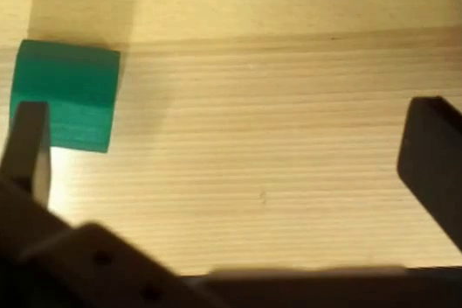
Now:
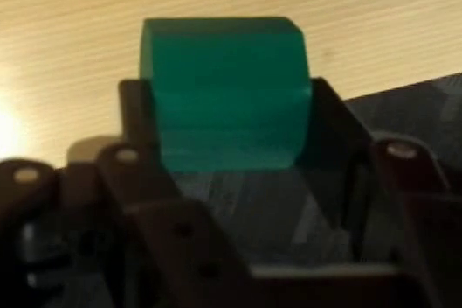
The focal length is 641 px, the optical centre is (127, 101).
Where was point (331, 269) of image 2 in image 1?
on the gripper
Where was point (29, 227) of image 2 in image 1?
on the gripper
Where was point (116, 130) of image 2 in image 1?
[215, 252]
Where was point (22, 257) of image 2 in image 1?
on the gripper
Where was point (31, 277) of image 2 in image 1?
on the gripper
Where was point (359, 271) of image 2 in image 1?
on the gripper
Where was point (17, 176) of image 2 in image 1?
on the gripper
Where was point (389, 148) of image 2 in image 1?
on the gripper
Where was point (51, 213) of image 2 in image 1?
on the gripper
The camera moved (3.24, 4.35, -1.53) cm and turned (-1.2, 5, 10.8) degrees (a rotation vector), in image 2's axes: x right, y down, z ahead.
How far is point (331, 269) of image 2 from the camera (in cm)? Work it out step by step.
Same point in image 1: it moves with the camera, so can't triangulate
Estimated depth ≈ 9.6 cm
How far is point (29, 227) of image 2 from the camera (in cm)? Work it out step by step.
Same point in image 1: it moves with the camera, so can't triangulate
Estimated depth ≈ 10.8 cm
